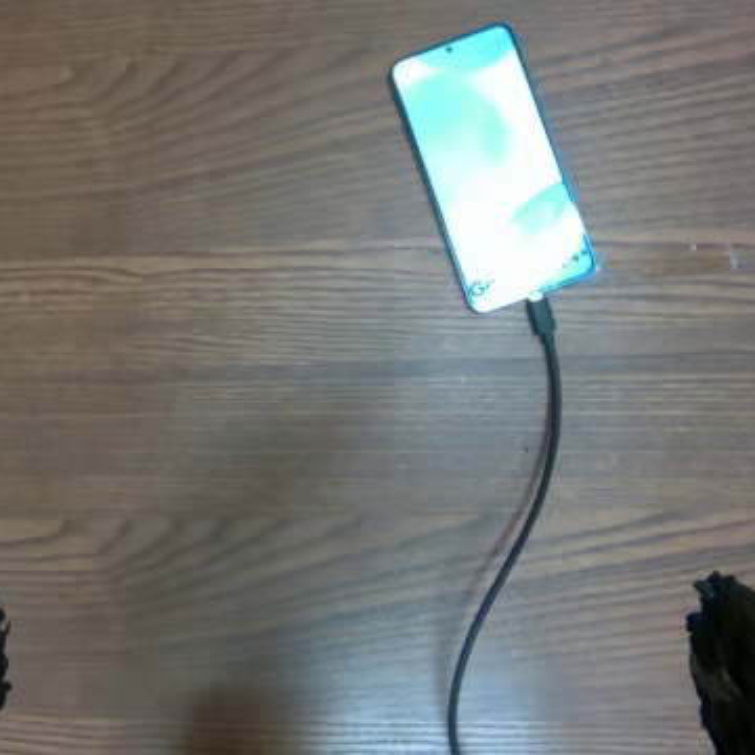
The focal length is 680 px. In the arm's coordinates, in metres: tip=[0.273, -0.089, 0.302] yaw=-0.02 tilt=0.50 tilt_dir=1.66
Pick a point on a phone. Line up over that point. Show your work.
Phone: pixel (502, 196)
Spot straight below the gripper: (356, 456)
Gap right in the picture ≈ 0.083 m
Gap up in the picture ≈ 0.151 m
Picture right, in the arm's axes = (cos(yaw), sin(yaw)) = (cos(-0.02), sin(-0.02)) = (1.000, -0.020)
Picture up, in the arm's axes = (-sin(yaw), cos(yaw)) = (0.020, 1.000)
Move = gap right × picture right + gap up × picture up = 0.083 × (1.000, -0.020) + 0.151 × (0.020, 1.000) = (0.086, 0.149) m
Goal = tip + move = (0.273, -0.089) + (0.086, 0.149) = (0.359, 0.060) m
Distance to move = √(0.086² + 0.149²) = 0.172 m
Lined up before the move (within 0.02 m)? 0.172 ≥ 0.02, so no
